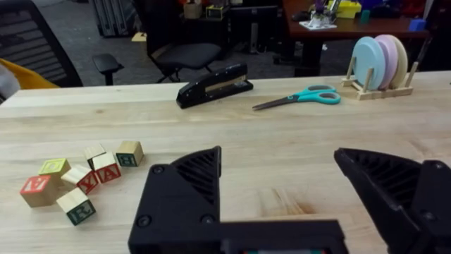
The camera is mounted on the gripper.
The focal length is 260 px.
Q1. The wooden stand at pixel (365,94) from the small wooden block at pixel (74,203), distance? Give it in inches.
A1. 21.4

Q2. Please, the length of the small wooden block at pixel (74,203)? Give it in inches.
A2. 1.6

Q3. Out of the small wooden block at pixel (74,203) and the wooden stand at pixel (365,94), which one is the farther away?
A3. wooden stand

